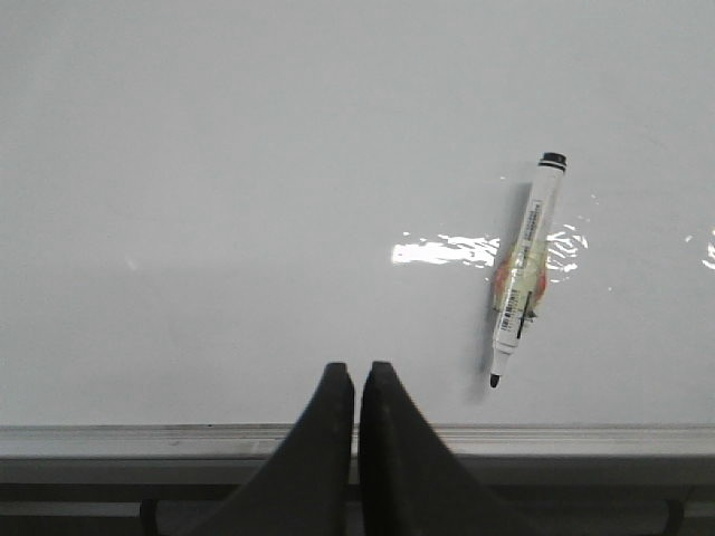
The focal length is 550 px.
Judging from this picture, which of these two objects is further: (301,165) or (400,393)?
(301,165)

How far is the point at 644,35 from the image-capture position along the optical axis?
0.344 m

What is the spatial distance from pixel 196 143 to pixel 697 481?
1.304 feet

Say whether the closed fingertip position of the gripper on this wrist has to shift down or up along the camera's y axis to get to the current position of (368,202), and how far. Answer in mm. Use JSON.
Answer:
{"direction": "up", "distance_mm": 60}

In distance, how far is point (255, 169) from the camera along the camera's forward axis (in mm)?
339

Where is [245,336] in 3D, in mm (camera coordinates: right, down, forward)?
(-68, 55, 333)

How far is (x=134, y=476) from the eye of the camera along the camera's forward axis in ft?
1.152

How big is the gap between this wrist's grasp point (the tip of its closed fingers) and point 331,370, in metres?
0.015

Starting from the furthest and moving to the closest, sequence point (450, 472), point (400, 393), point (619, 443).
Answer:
point (619, 443) > point (400, 393) > point (450, 472)

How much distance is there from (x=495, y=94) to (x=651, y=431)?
22.4 cm

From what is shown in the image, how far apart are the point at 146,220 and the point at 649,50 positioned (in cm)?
32.6

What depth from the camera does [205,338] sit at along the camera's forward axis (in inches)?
13.09

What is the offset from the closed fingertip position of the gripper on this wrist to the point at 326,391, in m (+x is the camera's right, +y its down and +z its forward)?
(-0.005, -0.007, -0.018)

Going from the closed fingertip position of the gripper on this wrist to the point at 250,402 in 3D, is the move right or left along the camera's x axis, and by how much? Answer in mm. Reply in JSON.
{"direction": "left", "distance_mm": 64}

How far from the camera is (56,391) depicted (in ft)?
1.081

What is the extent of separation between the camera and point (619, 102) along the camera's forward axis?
34.2cm

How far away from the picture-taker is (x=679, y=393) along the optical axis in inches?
13.13

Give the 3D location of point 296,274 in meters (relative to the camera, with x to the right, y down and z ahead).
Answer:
(-0.038, 0.017, 0.335)

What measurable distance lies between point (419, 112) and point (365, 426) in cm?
27.5

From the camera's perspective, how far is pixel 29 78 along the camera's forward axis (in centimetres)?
34.2

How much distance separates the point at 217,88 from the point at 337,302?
151 millimetres

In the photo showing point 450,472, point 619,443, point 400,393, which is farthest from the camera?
point 619,443

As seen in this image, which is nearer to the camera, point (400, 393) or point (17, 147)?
point (400, 393)

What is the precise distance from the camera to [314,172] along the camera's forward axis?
339 mm

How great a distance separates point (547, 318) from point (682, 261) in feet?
0.288

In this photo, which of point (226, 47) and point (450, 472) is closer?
point (450, 472)

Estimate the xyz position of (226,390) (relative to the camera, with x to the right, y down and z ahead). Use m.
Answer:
(-0.079, 0.086, 0.331)
